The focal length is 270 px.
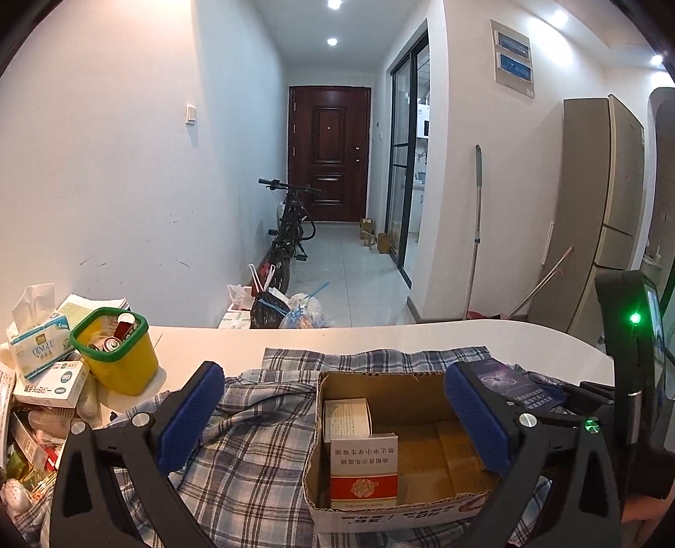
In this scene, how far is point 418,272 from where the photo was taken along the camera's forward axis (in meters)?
1.762

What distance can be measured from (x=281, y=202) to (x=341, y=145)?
1.338 m

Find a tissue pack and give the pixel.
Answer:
(35,345)

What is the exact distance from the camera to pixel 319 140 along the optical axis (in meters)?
3.611

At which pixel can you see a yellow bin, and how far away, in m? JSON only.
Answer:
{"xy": [119, 365], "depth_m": 0.242}

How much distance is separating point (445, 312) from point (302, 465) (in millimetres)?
1609

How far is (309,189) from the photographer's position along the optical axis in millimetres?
1941

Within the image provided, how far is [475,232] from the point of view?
1.391m

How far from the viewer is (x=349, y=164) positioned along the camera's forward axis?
3778 millimetres

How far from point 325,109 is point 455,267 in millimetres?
3204

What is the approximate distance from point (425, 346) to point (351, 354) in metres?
0.130

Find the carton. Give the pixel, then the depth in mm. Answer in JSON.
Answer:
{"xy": [378, 388], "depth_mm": 237}

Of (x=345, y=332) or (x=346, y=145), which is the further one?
(x=346, y=145)

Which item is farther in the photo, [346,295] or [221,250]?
[346,295]

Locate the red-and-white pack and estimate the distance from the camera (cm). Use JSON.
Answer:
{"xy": [364, 469], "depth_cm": 16.9}

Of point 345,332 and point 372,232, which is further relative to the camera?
point 372,232

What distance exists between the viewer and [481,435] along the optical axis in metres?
0.071

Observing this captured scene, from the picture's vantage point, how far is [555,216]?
1.360m

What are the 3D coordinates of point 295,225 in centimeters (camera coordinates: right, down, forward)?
(-38.7, -44.9, 238.1)

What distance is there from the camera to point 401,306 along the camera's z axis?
1966 mm

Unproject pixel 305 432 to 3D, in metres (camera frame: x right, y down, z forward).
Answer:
(-0.036, 0.180, 0.262)

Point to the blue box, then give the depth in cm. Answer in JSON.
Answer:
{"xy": [513, 383], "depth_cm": 16.9}
